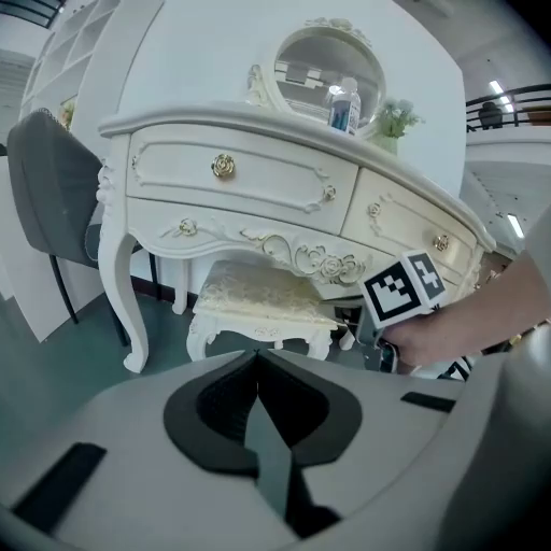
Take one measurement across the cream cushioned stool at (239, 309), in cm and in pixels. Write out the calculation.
True size ≈ 29.7 cm
Opposite edges: (193, 310), (318, 309)
Apparent size = √((318 − 193)² + (310 − 309)²) = 125 px
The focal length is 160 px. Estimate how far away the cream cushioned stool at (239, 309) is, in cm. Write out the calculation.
Distance from the camera = focal length × true size ÷ apparent size = 160 × 29.7 ÷ 125 = 38.0 cm
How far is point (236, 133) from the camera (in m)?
0.191
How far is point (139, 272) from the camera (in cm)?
79.8
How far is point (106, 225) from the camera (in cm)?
27.3
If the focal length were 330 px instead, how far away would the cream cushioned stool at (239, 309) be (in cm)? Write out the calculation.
Distance from the camera = focal length × true size ÷ apparent size = 330 × 29.7 ÷ 125 = 78.4 cm
